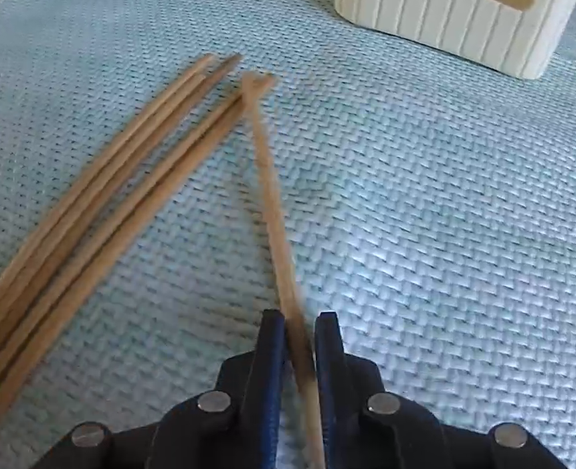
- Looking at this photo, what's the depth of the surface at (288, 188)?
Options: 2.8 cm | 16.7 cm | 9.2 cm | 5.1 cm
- 16.7 cm
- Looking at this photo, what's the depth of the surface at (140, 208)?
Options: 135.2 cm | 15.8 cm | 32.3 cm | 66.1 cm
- 15.8 cm
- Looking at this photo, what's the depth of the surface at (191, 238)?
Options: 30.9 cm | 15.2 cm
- 15.2 cm
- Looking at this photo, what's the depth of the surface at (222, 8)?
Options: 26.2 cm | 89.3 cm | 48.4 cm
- 26.2 cm
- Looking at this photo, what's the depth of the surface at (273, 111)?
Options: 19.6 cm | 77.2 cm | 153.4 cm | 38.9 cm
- 19.6 cm
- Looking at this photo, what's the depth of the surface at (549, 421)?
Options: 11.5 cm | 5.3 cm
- 11.5 cm
